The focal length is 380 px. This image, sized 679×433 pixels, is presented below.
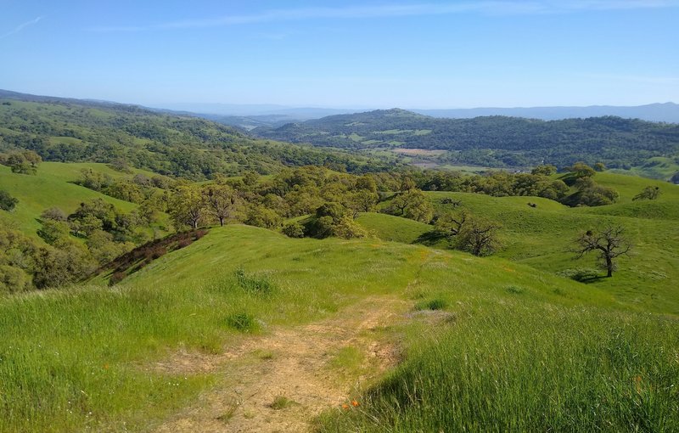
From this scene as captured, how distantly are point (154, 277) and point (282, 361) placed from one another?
108ft

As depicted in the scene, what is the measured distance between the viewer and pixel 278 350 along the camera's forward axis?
9.61 m

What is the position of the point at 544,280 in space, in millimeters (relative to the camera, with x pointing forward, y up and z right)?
(26703, -4486, 14350)

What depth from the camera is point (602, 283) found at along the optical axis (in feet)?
141

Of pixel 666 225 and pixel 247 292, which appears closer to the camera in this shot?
pixel 247 292

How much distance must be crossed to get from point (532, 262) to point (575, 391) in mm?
59148

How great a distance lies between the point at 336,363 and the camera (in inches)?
360

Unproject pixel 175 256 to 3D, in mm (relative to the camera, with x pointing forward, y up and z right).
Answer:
(42969, -4542, -18501)

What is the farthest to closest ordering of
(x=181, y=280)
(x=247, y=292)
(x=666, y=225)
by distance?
(x=666, y=225) > (x=181, y=280) > (x=247, y=292)

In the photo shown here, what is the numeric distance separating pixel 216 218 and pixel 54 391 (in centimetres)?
7016

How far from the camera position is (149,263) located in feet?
149

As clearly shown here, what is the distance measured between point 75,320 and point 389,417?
7.02 m

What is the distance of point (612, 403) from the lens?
3482mm

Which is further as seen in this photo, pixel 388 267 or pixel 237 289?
pixel 388 267

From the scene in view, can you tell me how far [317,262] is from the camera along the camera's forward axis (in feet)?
84.4

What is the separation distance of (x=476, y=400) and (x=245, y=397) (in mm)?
4486

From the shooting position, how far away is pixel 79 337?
746cm

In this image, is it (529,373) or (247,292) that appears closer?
(529,373)

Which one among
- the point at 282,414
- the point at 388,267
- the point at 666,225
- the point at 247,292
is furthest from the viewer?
the point at 666,225

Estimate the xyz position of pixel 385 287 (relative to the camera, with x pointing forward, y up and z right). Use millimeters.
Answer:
(18969, -3524, 2300)

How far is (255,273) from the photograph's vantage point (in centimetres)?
2028

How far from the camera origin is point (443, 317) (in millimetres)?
12219

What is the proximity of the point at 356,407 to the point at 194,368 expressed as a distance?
409cm
